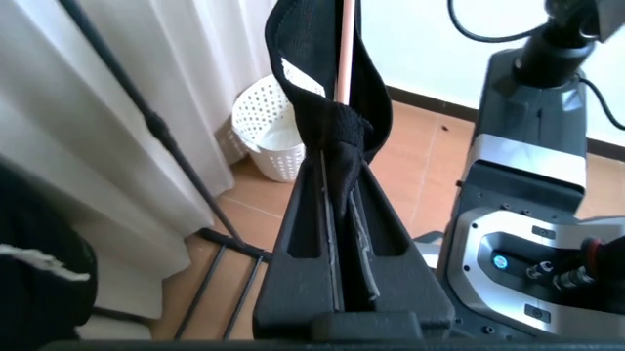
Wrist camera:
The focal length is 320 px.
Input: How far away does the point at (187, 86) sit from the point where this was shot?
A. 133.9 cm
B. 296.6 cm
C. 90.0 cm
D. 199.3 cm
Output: C
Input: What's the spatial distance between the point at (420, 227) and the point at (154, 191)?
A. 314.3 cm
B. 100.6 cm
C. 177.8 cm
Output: B
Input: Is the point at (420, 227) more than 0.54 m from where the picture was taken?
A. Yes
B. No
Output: A
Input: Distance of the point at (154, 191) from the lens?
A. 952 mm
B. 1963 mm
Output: A
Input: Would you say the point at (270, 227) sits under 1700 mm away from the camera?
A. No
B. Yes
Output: B
